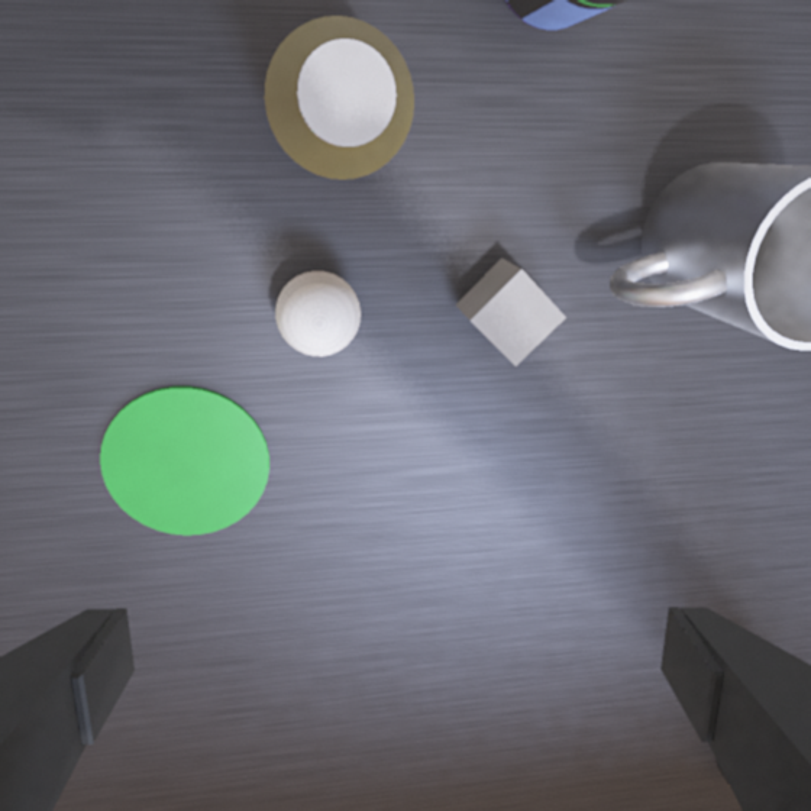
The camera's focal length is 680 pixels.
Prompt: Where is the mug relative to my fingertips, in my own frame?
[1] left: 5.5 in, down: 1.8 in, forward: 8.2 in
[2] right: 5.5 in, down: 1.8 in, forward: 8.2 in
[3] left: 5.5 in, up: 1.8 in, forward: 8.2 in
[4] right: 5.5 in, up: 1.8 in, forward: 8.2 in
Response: 4

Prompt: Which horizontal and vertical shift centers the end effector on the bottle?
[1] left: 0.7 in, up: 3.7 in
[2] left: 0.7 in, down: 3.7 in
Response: 1

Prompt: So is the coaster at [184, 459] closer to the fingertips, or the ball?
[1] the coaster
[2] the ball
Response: 2

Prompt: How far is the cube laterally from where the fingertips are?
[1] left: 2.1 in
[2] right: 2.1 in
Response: 2

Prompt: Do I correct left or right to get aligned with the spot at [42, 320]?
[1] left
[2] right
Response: 1

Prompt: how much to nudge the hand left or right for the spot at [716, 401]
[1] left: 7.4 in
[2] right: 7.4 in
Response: 2

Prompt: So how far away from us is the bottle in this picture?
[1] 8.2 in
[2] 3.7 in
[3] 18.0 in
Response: 1

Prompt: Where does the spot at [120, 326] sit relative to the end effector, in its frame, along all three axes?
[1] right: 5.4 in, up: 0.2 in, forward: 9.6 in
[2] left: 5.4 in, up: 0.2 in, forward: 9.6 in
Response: 2

